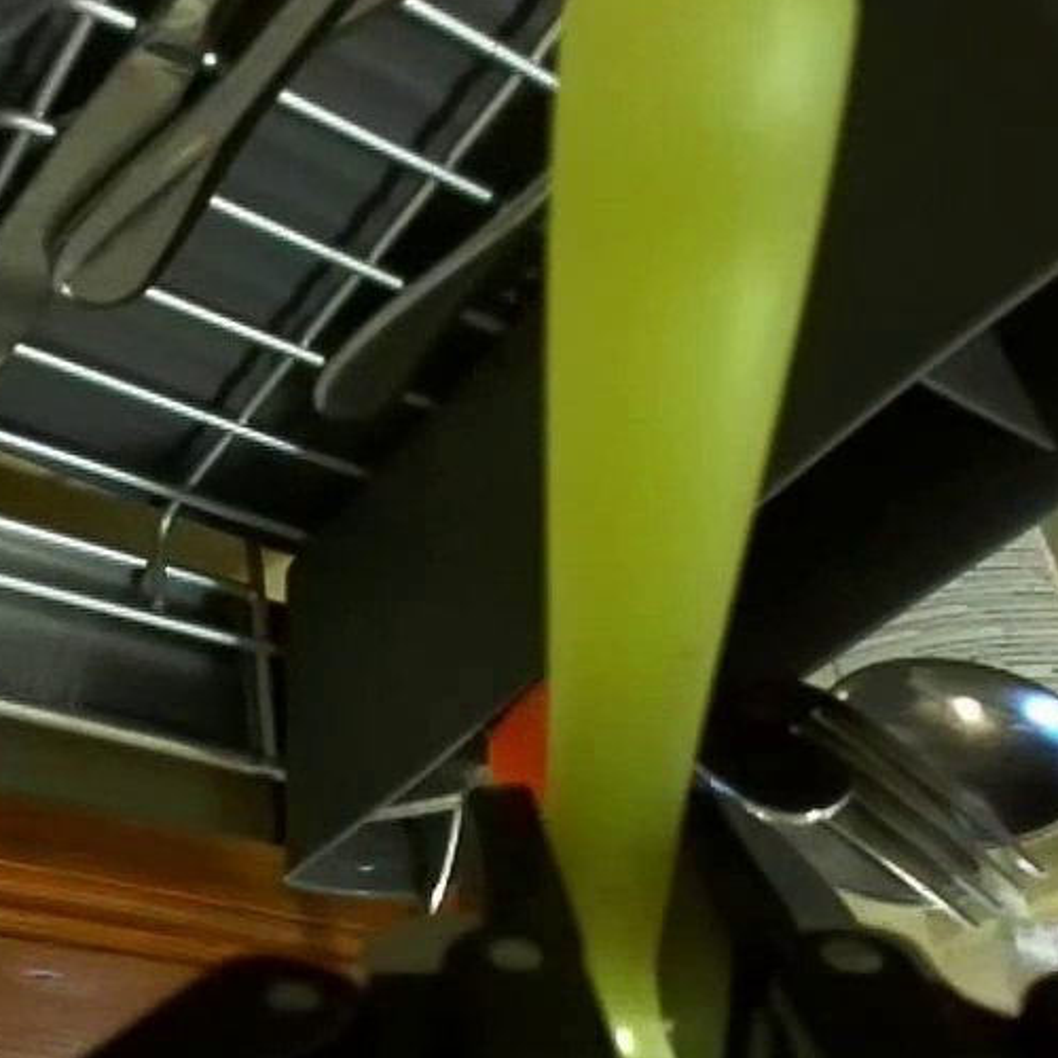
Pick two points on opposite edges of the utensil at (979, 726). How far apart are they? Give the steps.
Physical span: about 2.5 cm
Edges: (941, 774), (1020, 677)
Apparent span = sqrt((1020 - 941)^2 + (774 - 677)^2) = 125 px
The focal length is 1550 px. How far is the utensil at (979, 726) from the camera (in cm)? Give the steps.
Depth = focal length * physical span / apparent span = 1550 * 2.5 / 125 = 31.0 cm
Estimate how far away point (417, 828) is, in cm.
39.7
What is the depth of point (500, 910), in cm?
14.0
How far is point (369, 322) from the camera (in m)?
0.374
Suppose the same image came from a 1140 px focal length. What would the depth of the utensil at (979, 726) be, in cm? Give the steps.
Depth = focal length * physical span / apparent span = 1140 * 2.5 / 125 = 22.8 cm
